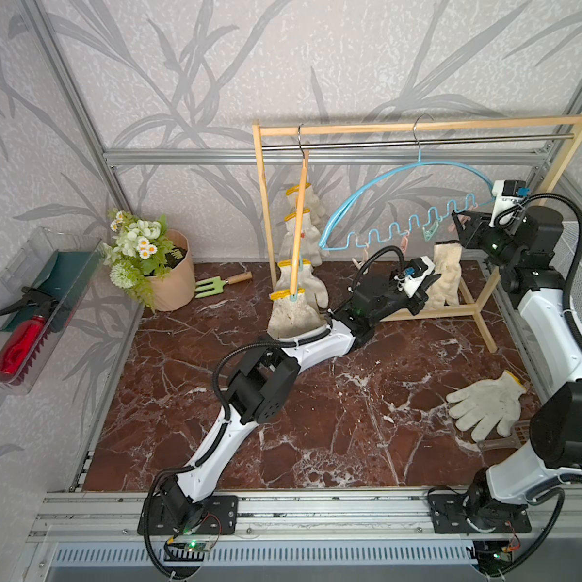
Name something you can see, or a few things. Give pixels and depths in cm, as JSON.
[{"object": "white glove", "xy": [312, 203], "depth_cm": 95.8}, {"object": "white glove", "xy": [480, 405], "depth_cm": 90.7}, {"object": "green trowel scoop", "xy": [53, 300], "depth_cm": 67.6}, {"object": "red spray bottle", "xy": [9, 365], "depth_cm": 56.7}, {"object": "potted white flower plant", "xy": [153, 261], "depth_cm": 88.7}, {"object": "green garden fork", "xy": [215, 285], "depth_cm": 116.2}]
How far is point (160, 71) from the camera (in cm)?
81.9
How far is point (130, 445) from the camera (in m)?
0.85
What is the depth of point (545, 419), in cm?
48.5
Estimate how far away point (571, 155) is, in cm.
68.5
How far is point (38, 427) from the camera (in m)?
0.77
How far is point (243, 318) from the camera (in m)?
1.08
